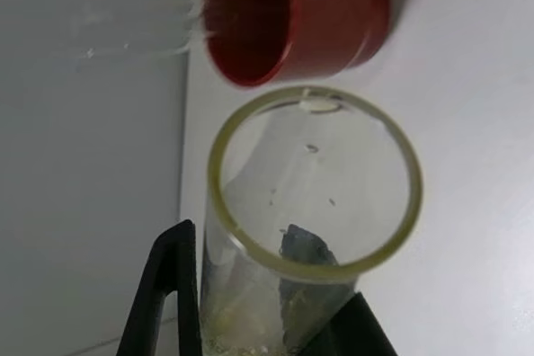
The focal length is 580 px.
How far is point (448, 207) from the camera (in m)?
0.36
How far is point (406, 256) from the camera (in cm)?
39.0
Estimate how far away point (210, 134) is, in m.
0.53
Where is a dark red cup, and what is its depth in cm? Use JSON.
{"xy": [298, 13], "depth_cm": 30.1}
